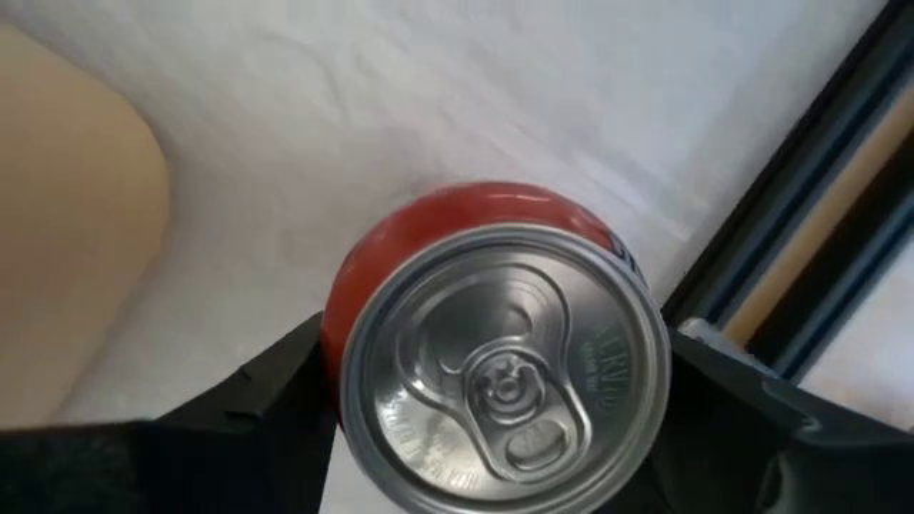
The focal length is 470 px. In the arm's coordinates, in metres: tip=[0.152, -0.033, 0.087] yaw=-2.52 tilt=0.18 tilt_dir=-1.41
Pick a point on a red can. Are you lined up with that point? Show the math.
Red can: at (499, 379)
Where the gripper would land: (501, 338)
Offset right in the picture ~ -0.006 m
Offset up in the picture ~ 0.004 m
Picture right, in the arm's axes = (cos(yaw), sin(yaw)) = (cos(-2.52), sin(-2.52)) = (-0.813, -0.582)
Picture up, in the arm's axes = (-sin(yaw), cos(yaw)) = (0.582, -0.813)
Move = offset right * picture right + offset up * picture up = -0.006 * (-0.813, -0.582) + 0.004 * (0.582, -0.813) = (0.007, 0.000) m
Goal = tip + move = (0.152, -0.033) + (0.007, 0.000) = (0.159, -0.033) m
Length of the move = sqrt(0.007**2 + 0.000**2) = 0.007 m
Lined up (within 0.02 m)? 0.007 < 0.02, so yes
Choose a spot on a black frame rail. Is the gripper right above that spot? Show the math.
Black frame rail: at (800, 214)
Where the gripper would land: (501, 338)
Offset right in the picture ~ 0.164 m
Offset up in the picture ~ 0.018 m
Picture right, in the arm's axes = (cos(yaw), sin(yaw)) = (cos(-2.52), sin(-2.52)) = (-0.813, -0.582)
Picture up, in the arm's axes = (-sin(yaw), cos(yaw)) = (0.582, -0.813)
Move = offset right * picture right + offset up * picture up = 0.164 * (-0.813, -0.582) + 0.018 * (0.582, -0.813) = (-0.123, -0.110) m
Goal = tip + move = (0.152, -0.033) + (-0.123, -0.110) = (0.029, -0.143) m
Length of the move = sqrt((-0.123)**2 + (-0.110)**2) = 0.165 m
Lined up (within 0.02 m)? 0.165 >= 0.02, so no
